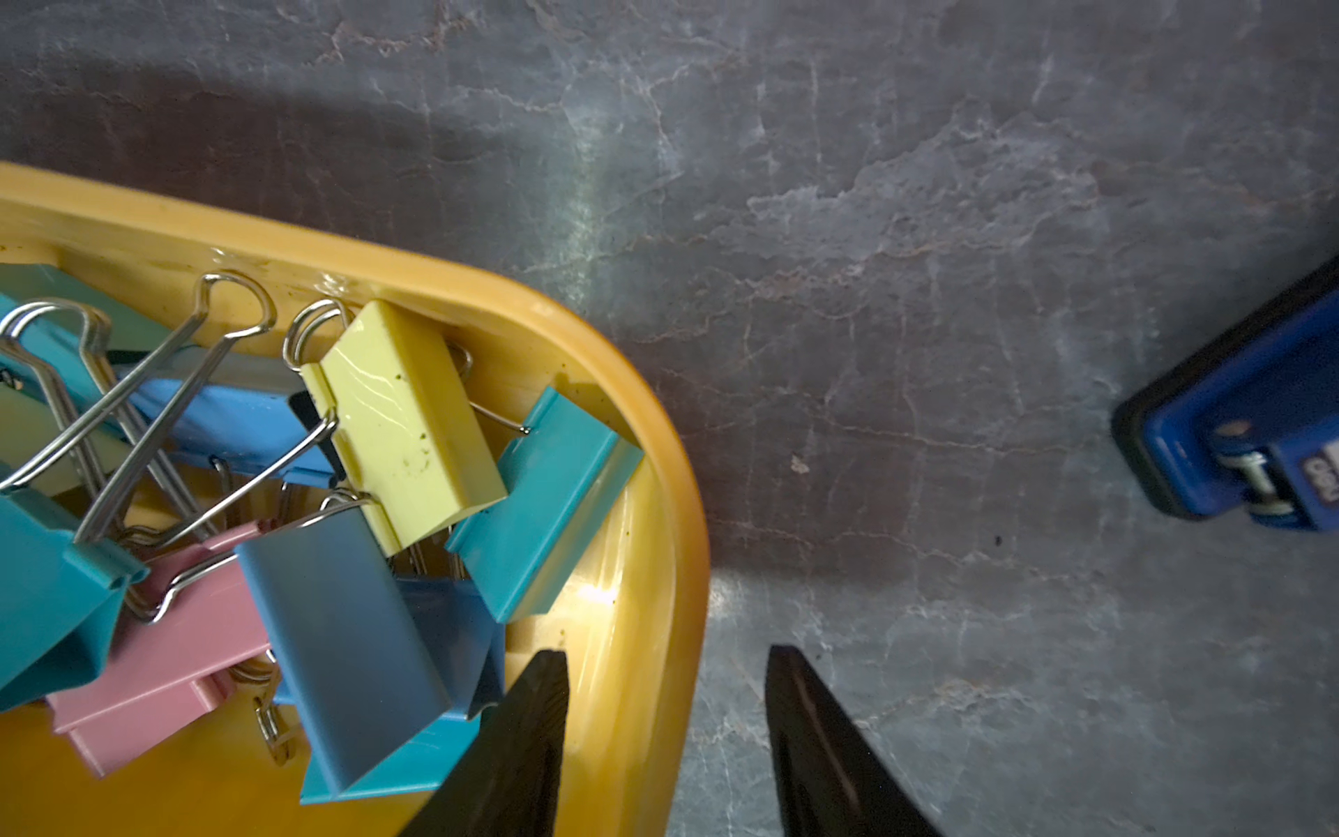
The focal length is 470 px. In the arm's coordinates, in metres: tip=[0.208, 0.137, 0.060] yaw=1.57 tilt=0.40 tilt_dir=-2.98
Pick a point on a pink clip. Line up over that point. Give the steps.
Pink clip: at (164, 681)
Where the gripper would land: (663, 680)
Gap right in the image: about -0.124 m
Gap up in the image: about -0.014 m
Image right, in the arm's axes = (cos(yaw), sin(yaw)) = (cos(1.57), sin(1.57)) = (0.001, 1.000)
Image up, in the arm's axes = (-sin(yaw), cos(yaw)) = (-1.000, 0.001)
Move = gap right * image right + gap up * image up = -0.124 * (0.001, 1.000) + (-0.014) * (-1.000, 0.001) = (0.014, -0.124) m
Target = tip + move = (0.208, 0.137) + (0.014, -0.124) = (0.222, 0.013) m
Length of the move = sqrt(0.014^2 + (-0.124)^2) = 0.125 m
Lined up before the move (within 0.02 m)? 0.125 >= 0.02, so no
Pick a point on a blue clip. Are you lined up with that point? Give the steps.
Blue clip: at (569, 466)
Where the gripper would land: (663, 680)
Gap right in the image: about -0.026 m
Gap up in the image: about 0.036 m
Image right, in the arm's axes = (cos(yaw), sin(yaw)) = (cos(1.57), sin(1.57)) = (0.001, 1.000)
Image up, in the arm's axes = (-sin(yaw), cos(yaw)) = (-1.000, 0.001)
Move = gap right * image right + gap up * image up = -0.026 * (0.001, 1.000) + 0.036 * (-1.000, 0.001) = (-0.036, -0.026) m
Target = tip + move = (0.208, 0.137) + (-0.036, -0.026) = (0.172, 0.111) m
Length of the move = sqrt((-0.036)^2 + (-0.026)^2) = 0.044 m
Lined up (within 0.02 m)? 0.044 >= 0.02, so no
